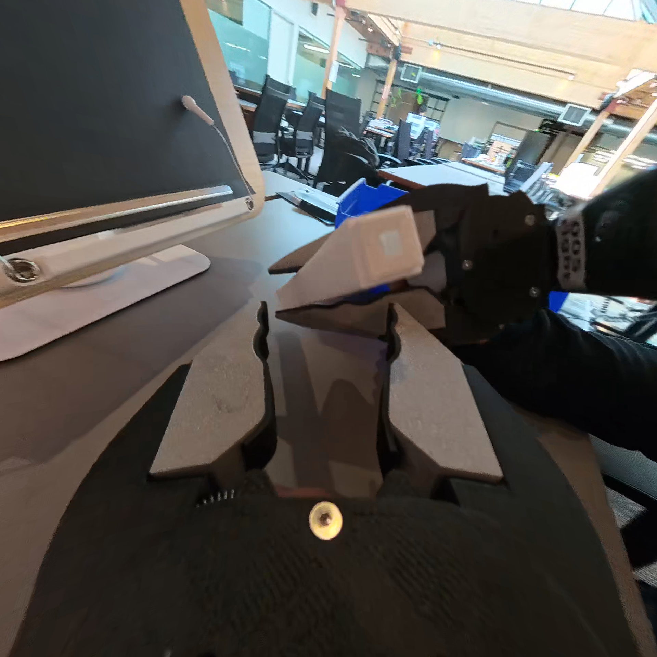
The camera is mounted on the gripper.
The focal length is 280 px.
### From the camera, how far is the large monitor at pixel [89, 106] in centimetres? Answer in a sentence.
The depth at the large monitor at pixel [89, 106] is 17 centimeters.

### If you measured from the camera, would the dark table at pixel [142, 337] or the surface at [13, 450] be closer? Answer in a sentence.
Of the dark table at pixel [142, 337] and the surface at [13, 450], nearest the camera position is the surface at [13, 450].

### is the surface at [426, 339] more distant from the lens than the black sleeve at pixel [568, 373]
no

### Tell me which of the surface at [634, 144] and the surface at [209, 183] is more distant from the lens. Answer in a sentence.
Between the surface at [634, 144] and the surface at [209, 183], the object deeper in the scene is the surface at [634, 144].

